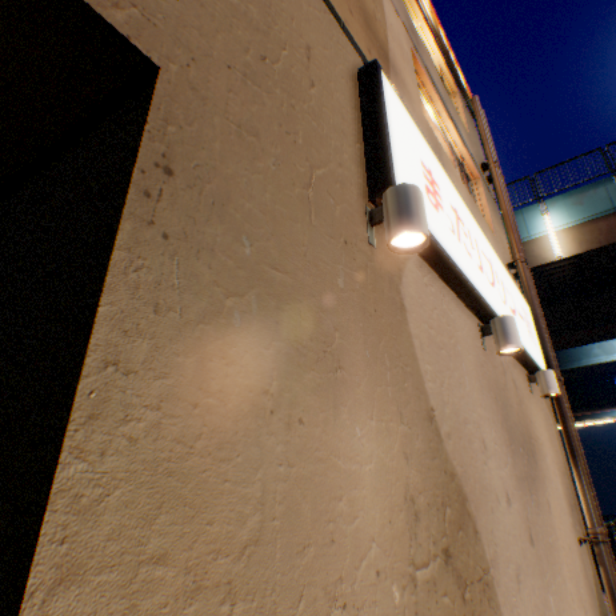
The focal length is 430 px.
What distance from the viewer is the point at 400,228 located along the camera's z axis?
270cm

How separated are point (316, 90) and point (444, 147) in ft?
21.2

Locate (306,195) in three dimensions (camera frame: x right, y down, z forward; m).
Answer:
(-0.01, -0.64, 2.40)

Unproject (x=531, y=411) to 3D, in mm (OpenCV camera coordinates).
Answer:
(3453, 1584, 6380)

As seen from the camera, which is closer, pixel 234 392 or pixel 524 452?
pixel 234 392

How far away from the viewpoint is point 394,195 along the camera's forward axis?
2.83 metres

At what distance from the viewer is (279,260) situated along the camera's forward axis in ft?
6.62

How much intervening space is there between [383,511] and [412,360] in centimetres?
113

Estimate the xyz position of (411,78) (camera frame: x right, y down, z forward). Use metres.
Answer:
(1.51, -3.36, 5.94)

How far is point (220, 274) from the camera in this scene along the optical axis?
1679 mm

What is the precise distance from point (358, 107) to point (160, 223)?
8.86ft

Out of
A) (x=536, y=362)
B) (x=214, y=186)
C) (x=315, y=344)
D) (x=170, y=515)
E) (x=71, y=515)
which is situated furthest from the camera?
(x=536, y=362)

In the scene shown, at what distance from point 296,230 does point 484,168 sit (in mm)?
9553

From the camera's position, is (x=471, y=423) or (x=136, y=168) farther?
(x=471, y=423)

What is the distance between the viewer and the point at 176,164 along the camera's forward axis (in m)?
1.64

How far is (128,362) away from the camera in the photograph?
1.28 metres

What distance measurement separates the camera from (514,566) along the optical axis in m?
3.62

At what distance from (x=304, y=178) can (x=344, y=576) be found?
6.45 ft

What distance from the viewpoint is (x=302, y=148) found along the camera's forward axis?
2516 millimetres

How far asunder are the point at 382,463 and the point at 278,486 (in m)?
0.84

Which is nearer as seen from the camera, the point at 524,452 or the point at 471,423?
the point at 471,423

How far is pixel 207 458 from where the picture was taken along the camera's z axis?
141cm

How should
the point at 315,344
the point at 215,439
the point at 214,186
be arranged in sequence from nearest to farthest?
the point at 215,439 < the point at 214,186 < the point at 315,344
